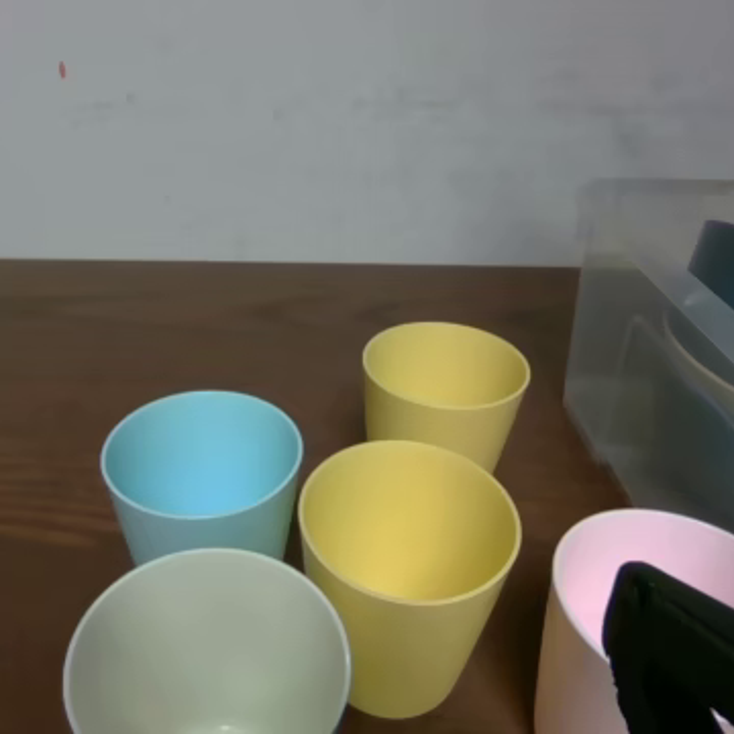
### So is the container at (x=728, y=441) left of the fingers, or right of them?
Right.

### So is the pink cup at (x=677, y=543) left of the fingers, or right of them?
Right.

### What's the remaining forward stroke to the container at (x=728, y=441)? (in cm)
Approximately 14.0 cm.

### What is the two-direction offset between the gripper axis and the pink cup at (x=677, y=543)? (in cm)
Right 13.7 cm, then down 8.0 cm.

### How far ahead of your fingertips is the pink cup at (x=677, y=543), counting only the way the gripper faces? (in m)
Approximately 0.105 m.

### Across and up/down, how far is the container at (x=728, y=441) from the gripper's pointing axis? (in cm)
Right 17.1 cm, then down 6.1 cm.

